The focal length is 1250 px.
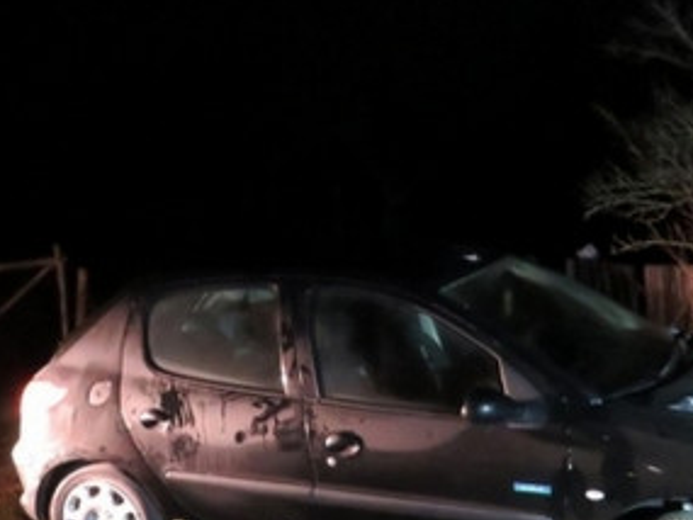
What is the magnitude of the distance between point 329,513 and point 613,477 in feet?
4.02

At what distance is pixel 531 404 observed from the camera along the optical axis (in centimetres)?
489

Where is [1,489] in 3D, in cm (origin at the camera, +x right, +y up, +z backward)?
(-198, -133, -729)

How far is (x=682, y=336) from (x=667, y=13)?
3998 millimetres

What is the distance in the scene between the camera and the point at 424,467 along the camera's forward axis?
5.05 m

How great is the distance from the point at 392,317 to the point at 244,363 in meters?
0.70

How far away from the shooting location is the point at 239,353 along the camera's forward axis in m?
5.49

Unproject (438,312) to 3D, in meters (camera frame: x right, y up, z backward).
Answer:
(0.38, -0.22, -5.14)

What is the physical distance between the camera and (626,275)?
1136 cm

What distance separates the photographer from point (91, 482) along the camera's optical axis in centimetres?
568

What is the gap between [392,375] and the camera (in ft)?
17.1

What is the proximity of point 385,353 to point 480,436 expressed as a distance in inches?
22.4

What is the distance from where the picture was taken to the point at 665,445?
15.5 ft

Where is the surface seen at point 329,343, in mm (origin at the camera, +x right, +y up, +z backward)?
(-70, -357, -5319)

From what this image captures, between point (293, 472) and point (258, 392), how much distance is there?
0.37 m

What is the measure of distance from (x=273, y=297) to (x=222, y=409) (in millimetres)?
529

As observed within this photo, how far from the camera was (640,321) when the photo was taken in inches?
236

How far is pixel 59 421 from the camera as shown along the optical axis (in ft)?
18.9
